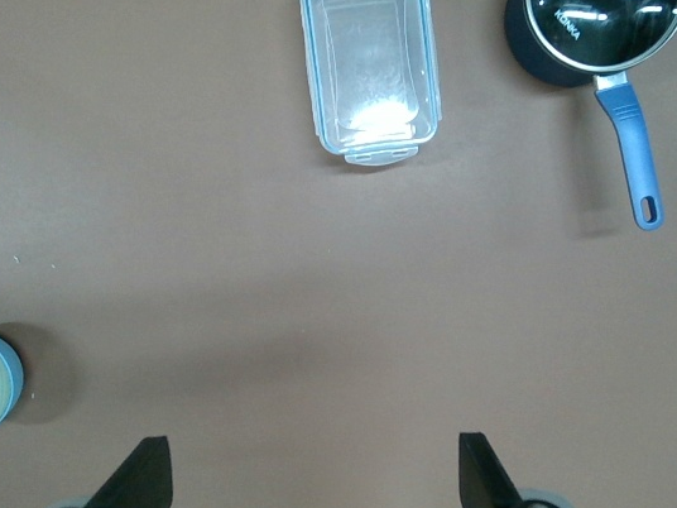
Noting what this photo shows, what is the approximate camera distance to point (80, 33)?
605mm

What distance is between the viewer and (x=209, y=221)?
619 millimetres

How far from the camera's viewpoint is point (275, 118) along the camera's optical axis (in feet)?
1.982

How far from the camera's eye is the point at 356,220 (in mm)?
614

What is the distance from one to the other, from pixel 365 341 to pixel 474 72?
36.0cm

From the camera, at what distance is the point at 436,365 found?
62.4 centimetres

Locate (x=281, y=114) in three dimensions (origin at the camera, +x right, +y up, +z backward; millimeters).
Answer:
(-70, 171, -604)

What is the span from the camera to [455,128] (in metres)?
0.601

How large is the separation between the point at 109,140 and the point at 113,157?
21 mm

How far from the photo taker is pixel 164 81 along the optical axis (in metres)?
0.605

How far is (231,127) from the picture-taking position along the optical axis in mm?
606

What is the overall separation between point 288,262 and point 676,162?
19.63 inches

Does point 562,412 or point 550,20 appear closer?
point 550,20

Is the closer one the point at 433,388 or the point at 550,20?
the point at 550,20

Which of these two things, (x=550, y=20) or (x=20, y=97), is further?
(x=20, y=97)

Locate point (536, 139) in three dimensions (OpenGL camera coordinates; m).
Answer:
(0.244, 0.141, -0.598)

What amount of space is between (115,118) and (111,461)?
0.444 metres

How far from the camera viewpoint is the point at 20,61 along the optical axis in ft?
2.005

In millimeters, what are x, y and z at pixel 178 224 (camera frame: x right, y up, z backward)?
(-201, 37, -621)

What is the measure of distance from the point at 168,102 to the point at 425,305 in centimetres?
40.6

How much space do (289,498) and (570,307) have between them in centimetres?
44.4
